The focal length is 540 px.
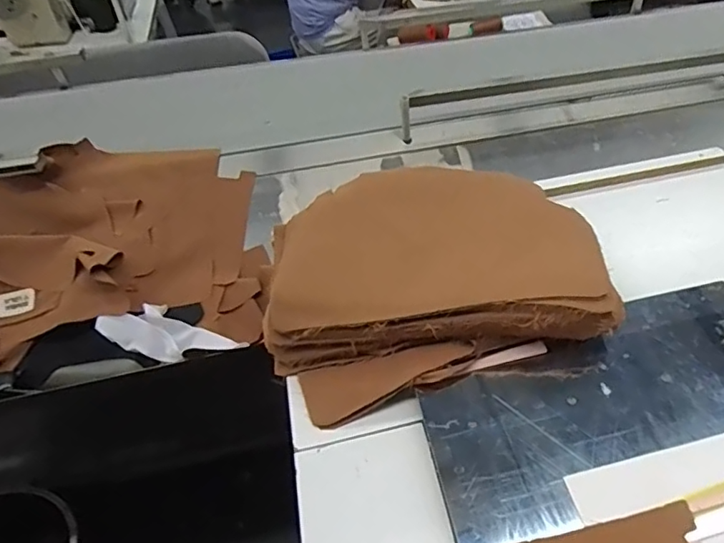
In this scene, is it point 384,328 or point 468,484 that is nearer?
point 468,484

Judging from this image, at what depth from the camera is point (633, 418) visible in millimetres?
563

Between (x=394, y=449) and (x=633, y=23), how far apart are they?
1.501 meters

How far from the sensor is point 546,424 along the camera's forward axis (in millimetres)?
576

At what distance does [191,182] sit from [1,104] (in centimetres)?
53.7

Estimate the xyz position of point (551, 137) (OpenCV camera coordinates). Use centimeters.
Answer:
(40.4, -28.4, 110.6)

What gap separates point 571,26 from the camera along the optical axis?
1533 millimetres

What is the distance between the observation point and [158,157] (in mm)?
1122

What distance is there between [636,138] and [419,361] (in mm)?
778

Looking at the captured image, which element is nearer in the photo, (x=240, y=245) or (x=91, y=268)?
(x=91, y=268)

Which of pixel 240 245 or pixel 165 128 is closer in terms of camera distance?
pixel 240 245

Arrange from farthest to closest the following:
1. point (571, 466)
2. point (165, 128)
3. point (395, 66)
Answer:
point (395, 66) → point (165, 128) → point (571, 466)

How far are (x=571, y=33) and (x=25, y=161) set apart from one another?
1.415 m

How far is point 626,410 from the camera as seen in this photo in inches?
22.53

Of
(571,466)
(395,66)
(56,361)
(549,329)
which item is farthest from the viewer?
(395,66)

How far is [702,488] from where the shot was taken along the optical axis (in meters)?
0.498

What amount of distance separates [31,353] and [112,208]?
27.6 cm

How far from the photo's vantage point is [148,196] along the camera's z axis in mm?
1051

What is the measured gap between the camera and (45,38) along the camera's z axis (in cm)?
171.0

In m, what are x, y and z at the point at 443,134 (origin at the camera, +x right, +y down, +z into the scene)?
(0.172, -0.280, 1.104)

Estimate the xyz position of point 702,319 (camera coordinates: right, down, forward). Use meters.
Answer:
(0.438, 0.062, 0.642)

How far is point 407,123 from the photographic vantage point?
107.7 centimetres

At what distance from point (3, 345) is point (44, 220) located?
216 millimetres
